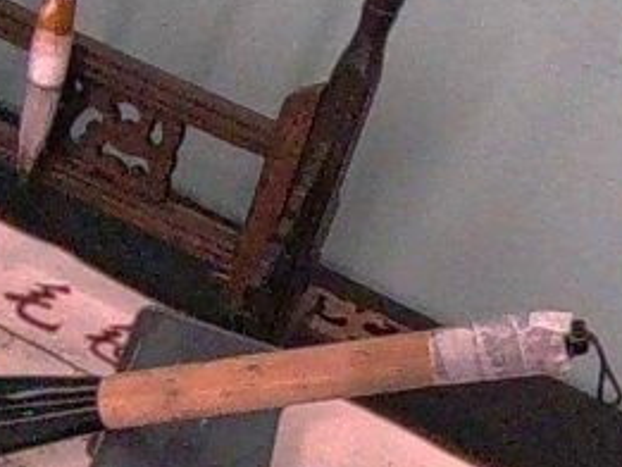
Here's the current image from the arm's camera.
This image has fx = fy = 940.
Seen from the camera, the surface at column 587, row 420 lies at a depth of 16 inches.
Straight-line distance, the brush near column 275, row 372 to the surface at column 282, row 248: 4 inches.
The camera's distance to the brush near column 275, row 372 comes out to 9 inches.
